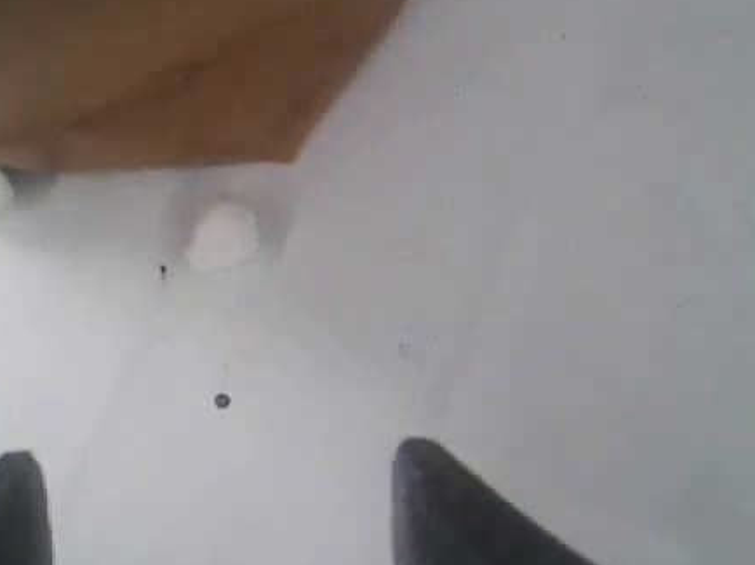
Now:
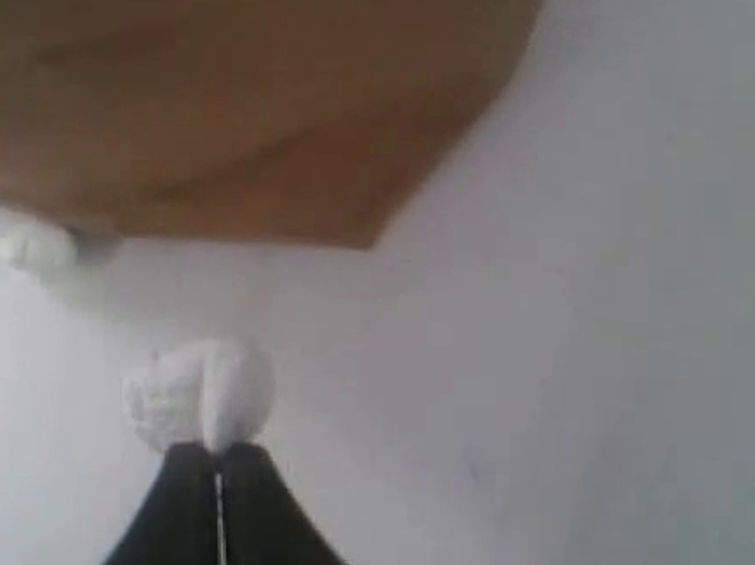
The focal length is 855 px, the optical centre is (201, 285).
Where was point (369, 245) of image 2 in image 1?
[291, 159]
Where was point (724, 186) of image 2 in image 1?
[621, 71]
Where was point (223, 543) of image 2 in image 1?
on the gripper
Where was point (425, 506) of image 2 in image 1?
[359, 397]
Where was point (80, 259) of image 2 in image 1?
[17, 199]
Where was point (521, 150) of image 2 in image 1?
[428, 56]
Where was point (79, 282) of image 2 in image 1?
[17, 221]
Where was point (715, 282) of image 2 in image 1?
[617, 162]
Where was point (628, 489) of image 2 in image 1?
[547, 361]
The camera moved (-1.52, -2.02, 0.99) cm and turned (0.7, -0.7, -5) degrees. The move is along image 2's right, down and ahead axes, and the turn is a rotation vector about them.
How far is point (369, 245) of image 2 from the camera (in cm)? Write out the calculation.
Match in image 1: (291, 159)
Lens distortion: small
Corrected for the turn = (291, 159) rotated by (-0.7, 0.7, 5) degrees = (312, 178)
Disparity in y = 178 - 245 = -67 px
Pixels from centre = 178 - 285 = -107 px
Depth = (focal length * move down - pixels from centre * move ahead) / disparity = (855 * (-2.02) - (-107) * 0.99) / (-67) = (-1727.1 - (-105.93)) / (-67) = -1621.17 / (-67) = 24.2 cm
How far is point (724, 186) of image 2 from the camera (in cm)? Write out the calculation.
Match in image 1: (621, 71)
Lens distortion: small
Corrected for the turn = (621, 71) rotated by (-0.7, 0.7, 5) degrees = (650, 119)
Disparity in x = 650 - 724 = -74 px
Pixels from centre = 650 - 201 = 449 px
Depth = (focal length * move right - pixels from centre * move ahead) / disparity = (855 * (-1.52) - 449 * 0.99) / (-74) = (-1299.6 - 444.51) / (-74) = -1744.11 / (-74) = 23.6 cm
